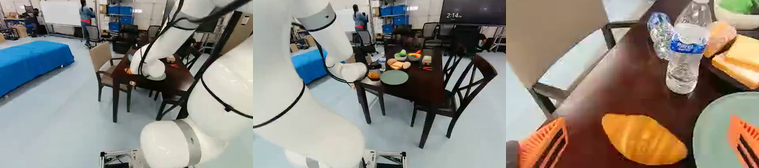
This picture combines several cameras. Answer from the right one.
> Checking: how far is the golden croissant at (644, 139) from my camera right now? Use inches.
11.8 in
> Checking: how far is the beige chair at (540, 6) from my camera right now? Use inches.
26.9 in
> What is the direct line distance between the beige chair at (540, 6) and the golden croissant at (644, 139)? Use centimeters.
61.2 cm
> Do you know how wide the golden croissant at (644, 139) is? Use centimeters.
7.0 cm
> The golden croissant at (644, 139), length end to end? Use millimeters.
132 mm
